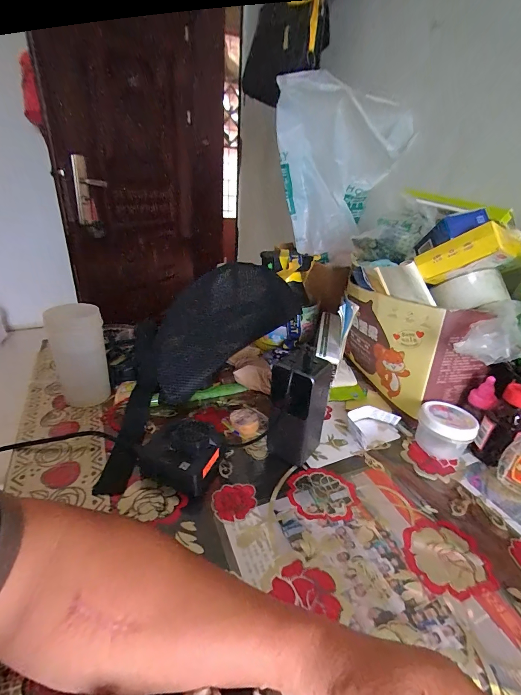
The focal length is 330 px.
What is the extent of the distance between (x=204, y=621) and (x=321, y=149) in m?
0.707

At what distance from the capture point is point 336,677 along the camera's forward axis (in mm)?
188

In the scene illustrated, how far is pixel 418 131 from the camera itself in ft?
1.976

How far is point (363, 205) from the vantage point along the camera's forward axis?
729 millimetres

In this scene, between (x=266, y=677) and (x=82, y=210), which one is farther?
(x=82, y=210)

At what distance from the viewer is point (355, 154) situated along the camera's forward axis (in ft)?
2.112

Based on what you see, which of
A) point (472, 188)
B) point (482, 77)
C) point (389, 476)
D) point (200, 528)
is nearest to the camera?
point (200, 528)

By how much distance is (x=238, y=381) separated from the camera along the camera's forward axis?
1.760 ft

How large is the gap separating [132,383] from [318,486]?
31.2 cm

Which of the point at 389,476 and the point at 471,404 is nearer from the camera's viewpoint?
the point at 389,476

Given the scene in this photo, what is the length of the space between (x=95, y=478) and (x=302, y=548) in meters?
0.234

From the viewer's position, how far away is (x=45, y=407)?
1.554 ft

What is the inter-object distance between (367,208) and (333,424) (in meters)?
0.510

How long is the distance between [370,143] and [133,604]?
2.481 feet

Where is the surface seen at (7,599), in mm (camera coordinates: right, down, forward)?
(-156, 156, 204)

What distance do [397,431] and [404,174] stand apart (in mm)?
508

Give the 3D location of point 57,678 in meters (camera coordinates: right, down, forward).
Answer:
(-0.124, 0.201, 0.201)

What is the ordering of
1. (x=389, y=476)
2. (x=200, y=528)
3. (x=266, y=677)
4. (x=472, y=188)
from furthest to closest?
1. (x=472, y=188)
2. (x=389, y=476)
3. (x=200, y=528)
4. (x=266, y=677)

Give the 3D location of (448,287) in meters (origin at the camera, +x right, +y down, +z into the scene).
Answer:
(0.243, -0.077, 0.426)

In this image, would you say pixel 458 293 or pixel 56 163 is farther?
pixel 56 163

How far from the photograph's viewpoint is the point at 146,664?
20.0 centimetres

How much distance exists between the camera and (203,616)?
0.701 feet

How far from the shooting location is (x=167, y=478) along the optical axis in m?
0.369
